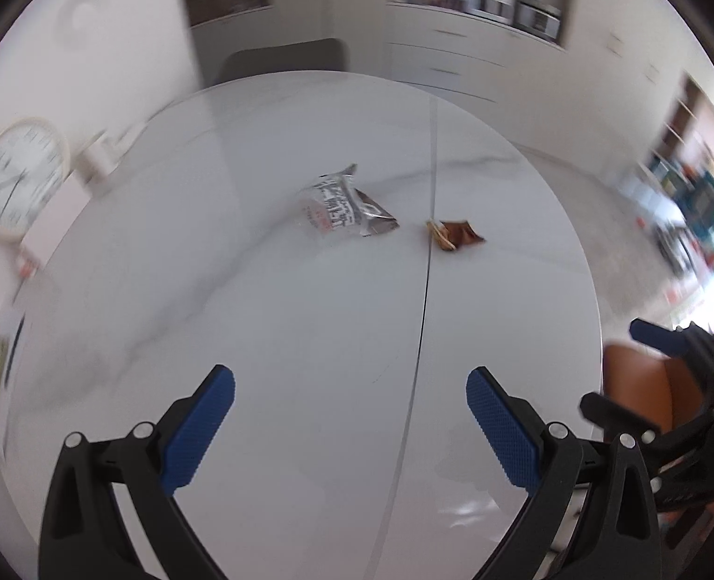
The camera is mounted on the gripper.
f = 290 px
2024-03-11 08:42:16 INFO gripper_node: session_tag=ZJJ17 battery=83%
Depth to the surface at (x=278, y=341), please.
10.1 in
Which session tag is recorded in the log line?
ZJJ17
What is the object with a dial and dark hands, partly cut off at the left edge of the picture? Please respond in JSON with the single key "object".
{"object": "clock"}
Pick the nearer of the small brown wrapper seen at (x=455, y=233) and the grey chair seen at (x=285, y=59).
the small brown wrapper
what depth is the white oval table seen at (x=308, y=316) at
10.6 in
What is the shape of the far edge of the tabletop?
Curved and rounded
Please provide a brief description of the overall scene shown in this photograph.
The photograph shows a glossy white table with grey veining, on which lie a crumpled silver wrapper and a small brown, wrapper-like item. Black gripper fingers with blue pads extend into the view from the bottom, and chairs and white cabinets are visible around the table.
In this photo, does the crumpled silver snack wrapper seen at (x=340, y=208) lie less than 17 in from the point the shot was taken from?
yep
